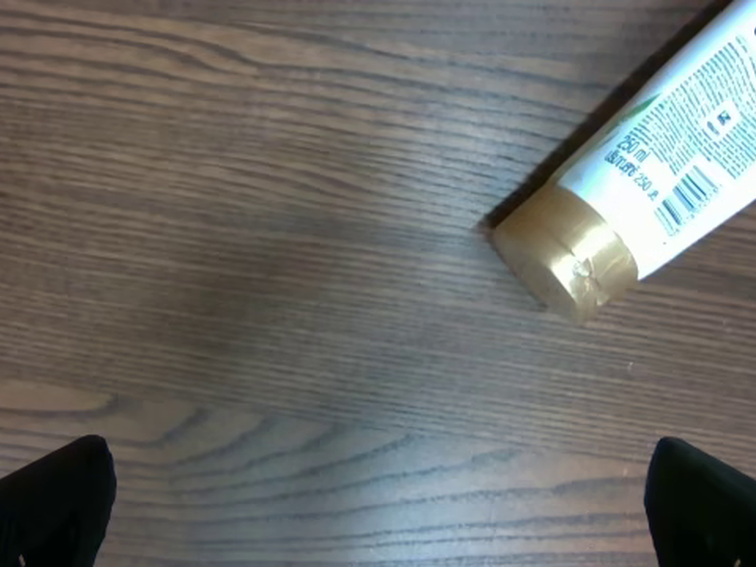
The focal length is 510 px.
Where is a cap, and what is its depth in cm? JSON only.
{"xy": [556, 243], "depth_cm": 17.3}
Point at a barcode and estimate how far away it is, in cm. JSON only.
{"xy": [687, 202], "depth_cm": 17.0}
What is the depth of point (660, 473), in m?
0.085
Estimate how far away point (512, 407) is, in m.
0.228
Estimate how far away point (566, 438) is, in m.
0.230
